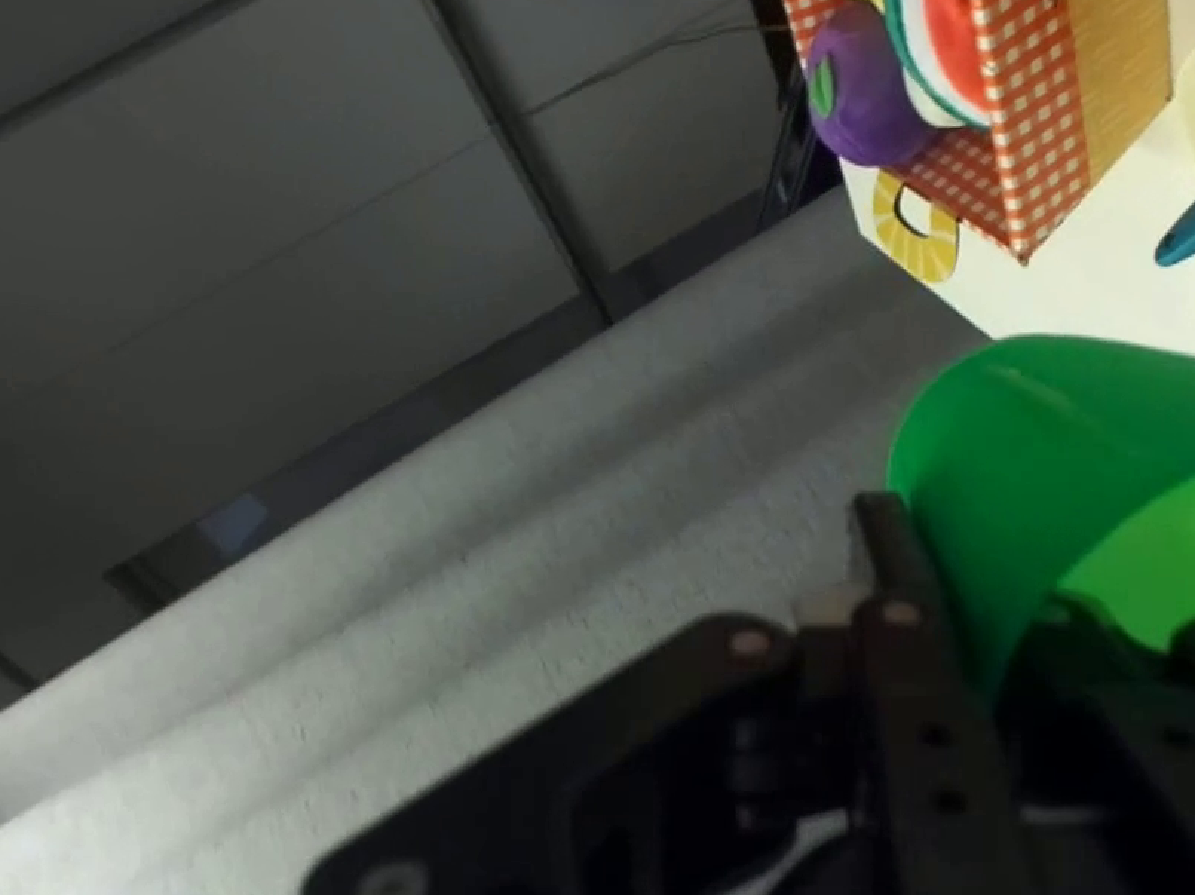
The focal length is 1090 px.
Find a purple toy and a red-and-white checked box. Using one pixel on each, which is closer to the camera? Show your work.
Purple toy: pixel (872, 104), depth: about 52.1 cm
Red-and-white checked box: pixel (1042, 134), depth: about 44.0 cm
Compare the depths: 44.0 < 52.1
Answer: red-and-white checked box
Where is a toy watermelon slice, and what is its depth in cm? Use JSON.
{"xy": [943, 8], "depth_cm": 41.5}
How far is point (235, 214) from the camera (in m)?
2.59
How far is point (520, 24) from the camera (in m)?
2.71
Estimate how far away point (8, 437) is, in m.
2.58
